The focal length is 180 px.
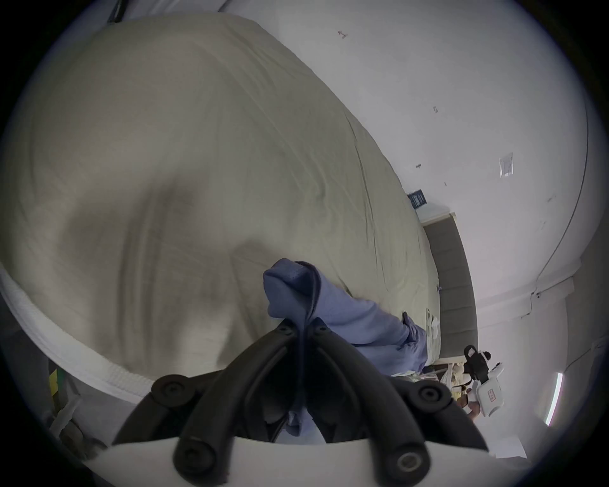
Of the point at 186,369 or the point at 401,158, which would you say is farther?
the point at 401,158

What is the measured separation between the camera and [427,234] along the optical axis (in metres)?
1.31

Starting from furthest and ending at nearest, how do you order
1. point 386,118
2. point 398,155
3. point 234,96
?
point 398,155
point 386,118
point 234,96

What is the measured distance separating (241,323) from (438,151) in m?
1.39

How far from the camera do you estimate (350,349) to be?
7.2cm

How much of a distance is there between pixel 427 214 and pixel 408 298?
4.058 ft

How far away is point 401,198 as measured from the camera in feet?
2.77

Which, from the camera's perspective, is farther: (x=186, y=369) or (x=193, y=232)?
(x=193, y=232)

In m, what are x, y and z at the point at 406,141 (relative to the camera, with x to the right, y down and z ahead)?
(0.640, -0.653, 0.900)

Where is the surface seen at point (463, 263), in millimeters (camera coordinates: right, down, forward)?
(1155, 143, 973)

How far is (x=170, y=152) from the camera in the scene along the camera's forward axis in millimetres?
121

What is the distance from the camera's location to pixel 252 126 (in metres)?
0.20

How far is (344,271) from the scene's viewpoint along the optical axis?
272 millimetres

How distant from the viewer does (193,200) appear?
0.436 feet

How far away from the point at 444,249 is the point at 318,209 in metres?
1.39

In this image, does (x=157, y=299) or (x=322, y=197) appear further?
(x=322, y=197)

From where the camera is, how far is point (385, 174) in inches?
28.50

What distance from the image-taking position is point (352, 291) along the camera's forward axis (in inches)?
10.78

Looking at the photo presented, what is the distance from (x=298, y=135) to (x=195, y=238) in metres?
0.26

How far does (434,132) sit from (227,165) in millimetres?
1247

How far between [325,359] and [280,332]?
3.0 centimetres

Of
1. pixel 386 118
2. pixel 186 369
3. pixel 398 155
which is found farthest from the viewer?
pixel 398 155

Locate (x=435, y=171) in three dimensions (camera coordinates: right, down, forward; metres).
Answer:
(0.949, -0.533, 1.011)
